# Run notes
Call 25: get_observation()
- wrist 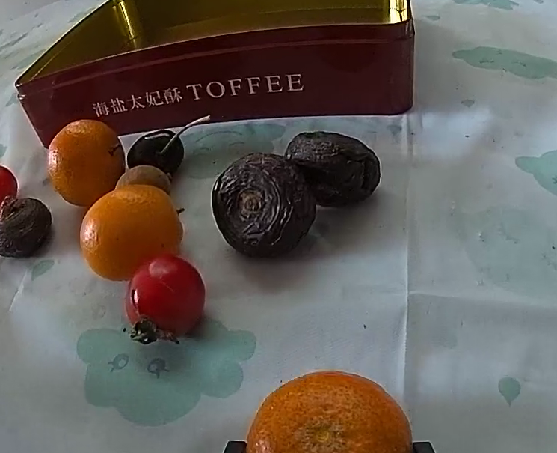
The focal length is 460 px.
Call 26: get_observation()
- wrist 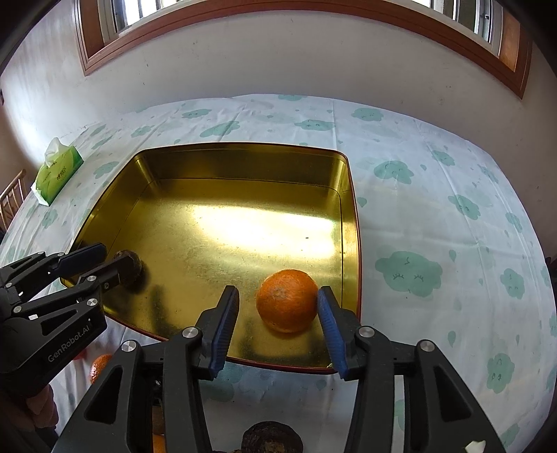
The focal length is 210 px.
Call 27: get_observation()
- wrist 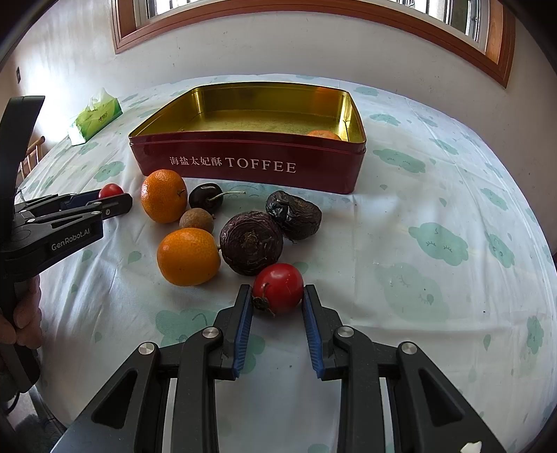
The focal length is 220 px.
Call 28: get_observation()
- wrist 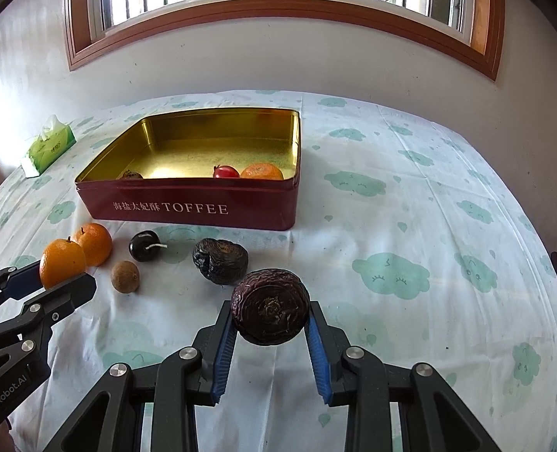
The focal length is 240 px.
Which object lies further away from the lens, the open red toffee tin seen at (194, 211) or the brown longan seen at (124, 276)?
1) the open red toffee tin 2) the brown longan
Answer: 1) the open red toffee tin
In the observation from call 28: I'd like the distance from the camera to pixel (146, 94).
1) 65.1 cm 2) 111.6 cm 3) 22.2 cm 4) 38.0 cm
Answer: 1) 65.1 cm
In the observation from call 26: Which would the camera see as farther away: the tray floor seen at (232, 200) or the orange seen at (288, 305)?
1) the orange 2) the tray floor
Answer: 2) the tray floor
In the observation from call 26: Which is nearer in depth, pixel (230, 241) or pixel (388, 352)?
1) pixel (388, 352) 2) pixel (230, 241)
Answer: 1) pixel (388, 352)
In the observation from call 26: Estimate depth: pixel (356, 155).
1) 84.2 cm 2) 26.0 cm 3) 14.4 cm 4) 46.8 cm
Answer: 2) 26.0 cm
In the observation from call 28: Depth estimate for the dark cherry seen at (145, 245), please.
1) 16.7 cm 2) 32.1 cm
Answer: 1) 16.7 cm
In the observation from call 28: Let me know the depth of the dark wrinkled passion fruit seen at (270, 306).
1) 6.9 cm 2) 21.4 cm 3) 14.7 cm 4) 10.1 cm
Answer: 4) 10.1 cm
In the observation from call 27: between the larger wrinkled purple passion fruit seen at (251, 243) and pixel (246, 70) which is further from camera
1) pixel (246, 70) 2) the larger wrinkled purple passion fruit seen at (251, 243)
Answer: 1) pixel (246, 70)
